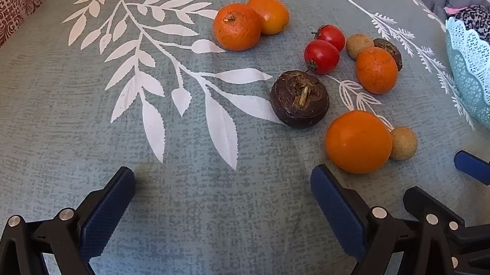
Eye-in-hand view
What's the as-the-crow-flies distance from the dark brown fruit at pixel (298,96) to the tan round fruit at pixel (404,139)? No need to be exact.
Estimated: 83 mm.
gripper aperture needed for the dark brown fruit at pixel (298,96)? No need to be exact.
Around 37 mm across.
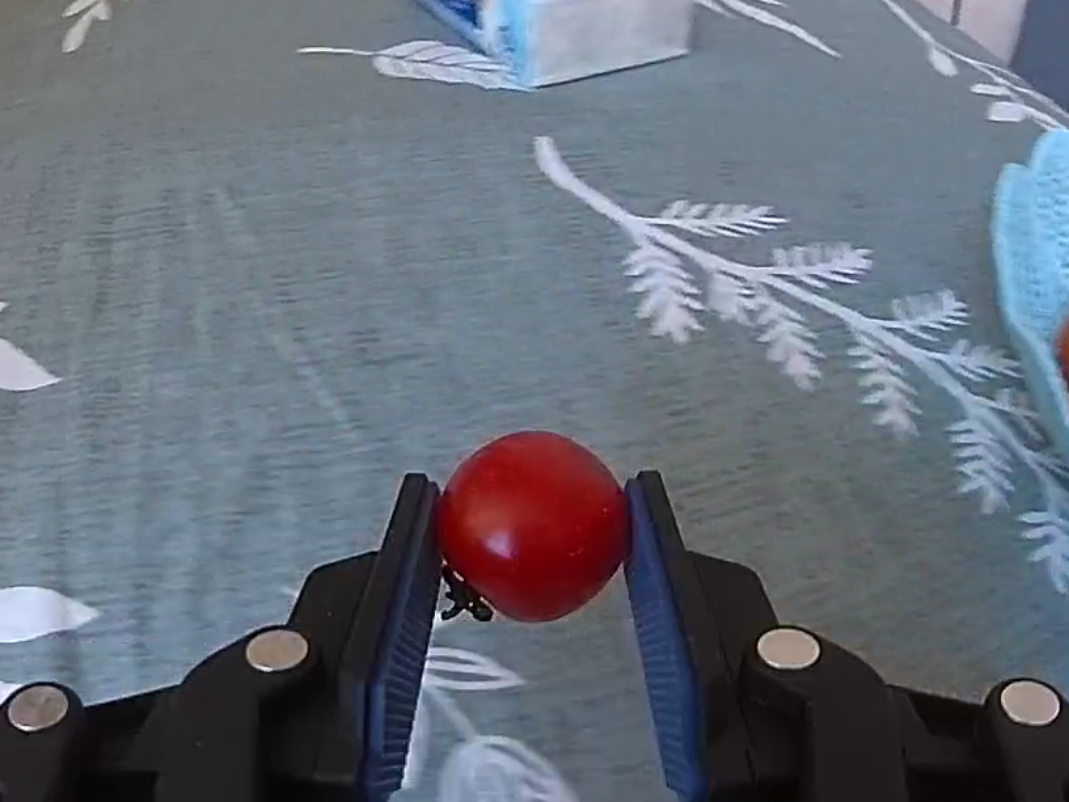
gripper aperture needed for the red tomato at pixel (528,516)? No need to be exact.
Around 27 mm across.
